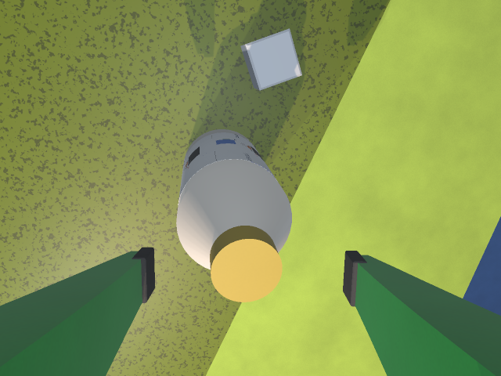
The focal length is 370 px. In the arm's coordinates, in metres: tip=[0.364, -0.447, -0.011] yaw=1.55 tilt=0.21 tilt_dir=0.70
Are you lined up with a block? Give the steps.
Block: at (272, 59)
Spot straight below the gripper: (248, 267)
Error right in the picture ≈ 0.030 m
Error up in the picture ≈ 0.090 m
Picture right, in the arm's axes = (cos(yaw), sin(yaw)) = (cos(1.55), sin(1.55)) = (0.021, 1.000)
Picture up, in the arm's axes = (-sin(yaw), cos(yaw)) = (-1.000, 0.021)
Move = error right × picture right + error up × picture up = 0.030 × (0.021, 1.000) + 0.090 × (-1.000, 0.021) = (-0.089, 0.032) m
New position = tip + move = (0.364, -0.447) + (-0.089, 0.032) = (0.275, -0.415) m
Distance to move = √((-0.089)² + 0.032²) = 0.095 m
Lined up (within 0.02 m)? 0.095 ≥ 0.02, so no
